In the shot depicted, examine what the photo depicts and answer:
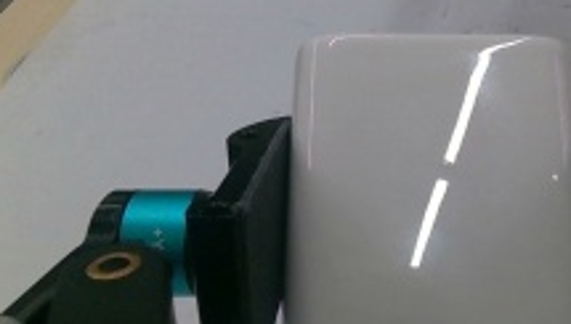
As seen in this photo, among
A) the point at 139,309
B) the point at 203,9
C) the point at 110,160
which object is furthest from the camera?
the point at 203,9

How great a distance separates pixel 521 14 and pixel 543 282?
0.27m

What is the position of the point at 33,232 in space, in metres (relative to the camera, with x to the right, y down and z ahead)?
(-0.122, 0.035, 0.308)

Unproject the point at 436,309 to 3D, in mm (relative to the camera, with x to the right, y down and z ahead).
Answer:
(22, 22, 82)

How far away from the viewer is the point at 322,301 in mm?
88

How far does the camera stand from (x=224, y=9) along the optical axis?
384mm

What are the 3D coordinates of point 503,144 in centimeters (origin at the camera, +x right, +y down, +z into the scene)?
(3.2, -0.3, 8.2)

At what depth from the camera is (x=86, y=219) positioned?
0.30m

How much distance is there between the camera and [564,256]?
0.08 m

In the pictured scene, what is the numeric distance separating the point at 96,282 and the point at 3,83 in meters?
0.39

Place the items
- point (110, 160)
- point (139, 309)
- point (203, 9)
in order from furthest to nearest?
1. point (203, 9)
2. point (110, 160)
3. point (139, 309)

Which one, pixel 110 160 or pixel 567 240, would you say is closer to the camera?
pixel 567 240

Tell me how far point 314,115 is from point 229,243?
26 millimetres

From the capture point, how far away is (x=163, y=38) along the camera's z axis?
1.248ft

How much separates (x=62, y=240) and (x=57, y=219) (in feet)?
0.05

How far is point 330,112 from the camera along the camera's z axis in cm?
8.8

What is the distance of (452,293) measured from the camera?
81 mm

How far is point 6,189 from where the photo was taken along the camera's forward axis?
0.33 m

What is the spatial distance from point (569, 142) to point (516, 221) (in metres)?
0.01

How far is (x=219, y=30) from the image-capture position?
37.1 centimetres

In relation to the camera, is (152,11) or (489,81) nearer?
(489,81)

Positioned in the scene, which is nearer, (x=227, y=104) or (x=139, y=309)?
(x=139, y=309)

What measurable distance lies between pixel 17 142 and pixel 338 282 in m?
0.31
